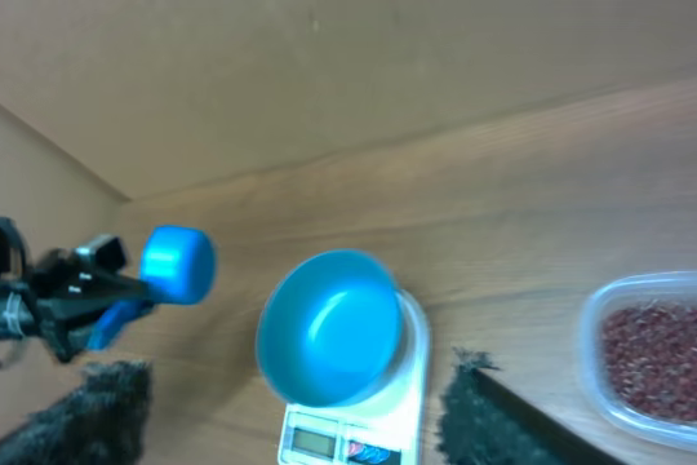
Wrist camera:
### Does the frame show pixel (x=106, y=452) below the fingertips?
Yes.

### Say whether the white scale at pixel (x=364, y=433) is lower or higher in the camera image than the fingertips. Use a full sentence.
In the camera image, the white scale at pixel (x=364, y=433) appears lower than the fingertips.

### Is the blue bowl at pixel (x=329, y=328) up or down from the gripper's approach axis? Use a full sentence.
In gripper coordinates, pointing straight at the blue bowl at pixel (x=329, y=328) requires the gripper to move down.

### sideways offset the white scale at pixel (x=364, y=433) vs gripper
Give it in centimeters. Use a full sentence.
The horizontal offset in the image from the tool tip to the white scale at pixel (x=364, y=433) is 6.3 cm to the right.

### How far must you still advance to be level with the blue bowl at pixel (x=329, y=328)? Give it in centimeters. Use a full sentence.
The approach-axis offset between the TCP and the blue bowl at pixel (x=329, y=328) is 33.5 cm.

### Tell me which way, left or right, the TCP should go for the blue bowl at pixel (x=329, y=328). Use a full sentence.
For alignment with the blue bowl at pixel (x=329, y=328), the direction of travel is right.

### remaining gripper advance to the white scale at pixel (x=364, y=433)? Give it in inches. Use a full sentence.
The remaining forward travel before the fingers are even with the white scale at pixel (x=364, y=433) is 9.3 in.

